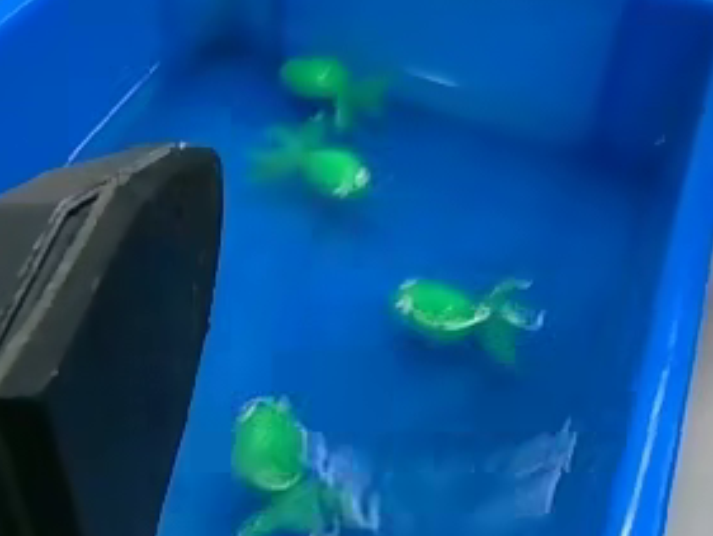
Q1. Which of the surface at (x=300, y=19) and the surface at (x=323, y=306) is at the front, depth-wise?
A1. surface at (x=323, y=306)

Q2. The surface at (x=364, y=163) is it farther from camera than the surface at (x=183, y=242)?
A2. Yes.

Q3. How far away does the surface at (x=592, y=69) sit from the point where this was shot, in cm?
A3. 28.8

